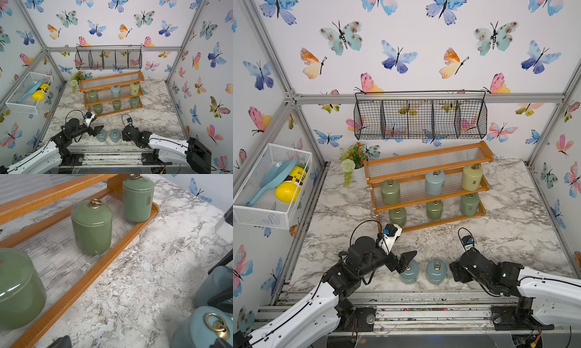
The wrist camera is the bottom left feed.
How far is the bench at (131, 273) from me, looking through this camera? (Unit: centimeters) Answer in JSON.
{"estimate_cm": 32.0}
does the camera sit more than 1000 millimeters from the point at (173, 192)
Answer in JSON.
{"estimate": false}
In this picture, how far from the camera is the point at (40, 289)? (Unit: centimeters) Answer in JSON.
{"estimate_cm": 22.2}
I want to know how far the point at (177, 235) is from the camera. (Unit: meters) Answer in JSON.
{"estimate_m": 0.420}
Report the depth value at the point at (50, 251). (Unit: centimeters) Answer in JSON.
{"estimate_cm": 33.6}
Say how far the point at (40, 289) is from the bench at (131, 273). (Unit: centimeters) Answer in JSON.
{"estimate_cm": 16.6}
